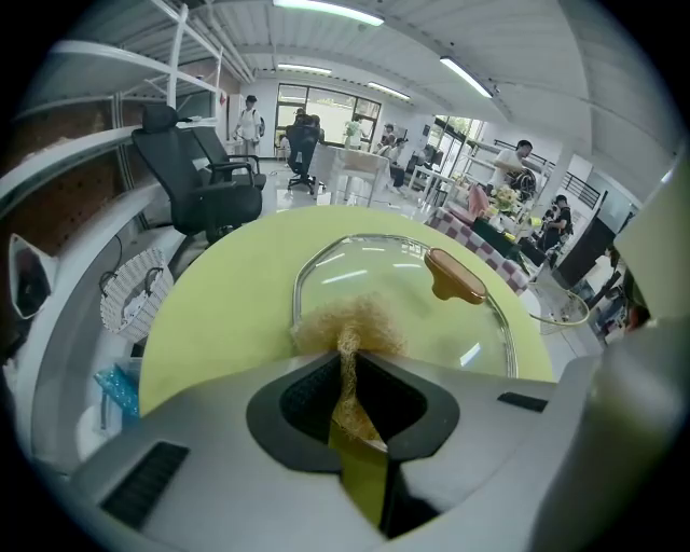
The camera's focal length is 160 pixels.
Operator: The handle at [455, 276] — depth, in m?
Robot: 0.132 m
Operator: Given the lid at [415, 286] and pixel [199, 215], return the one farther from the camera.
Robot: pixel [199, 215]
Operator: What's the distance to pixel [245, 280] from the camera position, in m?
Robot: 0.166 m
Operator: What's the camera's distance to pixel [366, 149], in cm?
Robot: 464.8 cm
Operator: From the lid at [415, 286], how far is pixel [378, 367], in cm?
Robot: 16.0 cm
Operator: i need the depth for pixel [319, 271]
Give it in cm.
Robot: 20.1 cm
